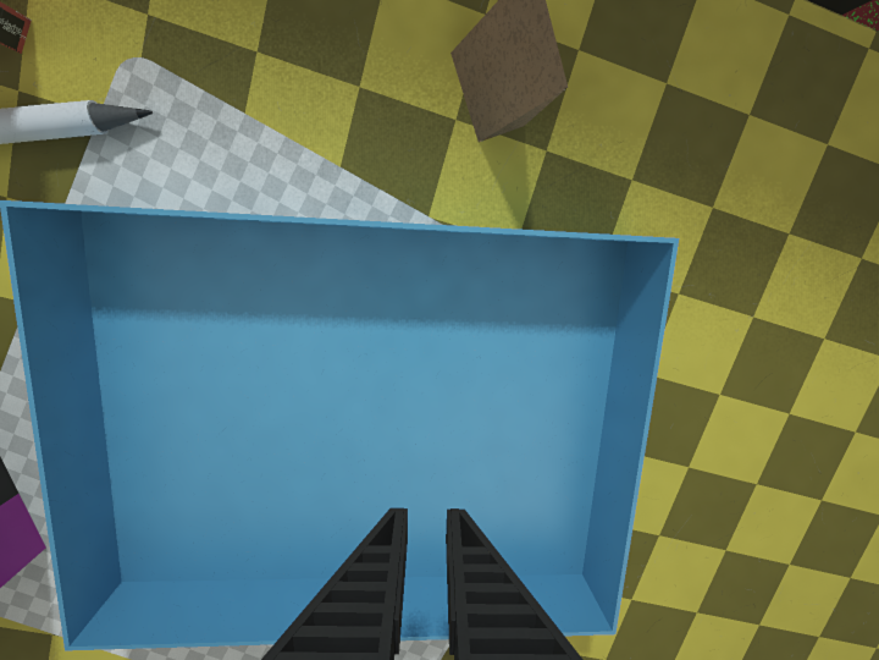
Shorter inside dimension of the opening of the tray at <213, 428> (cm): 20.4
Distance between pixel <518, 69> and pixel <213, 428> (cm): 22.8
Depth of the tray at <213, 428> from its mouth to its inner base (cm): 4.1
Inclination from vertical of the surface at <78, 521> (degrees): 0
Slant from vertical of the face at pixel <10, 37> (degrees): 0
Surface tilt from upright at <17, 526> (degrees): 0
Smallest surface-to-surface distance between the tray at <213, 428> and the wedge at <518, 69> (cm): 4.2
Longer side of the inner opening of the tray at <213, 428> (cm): 27.1
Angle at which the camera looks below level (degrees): 77
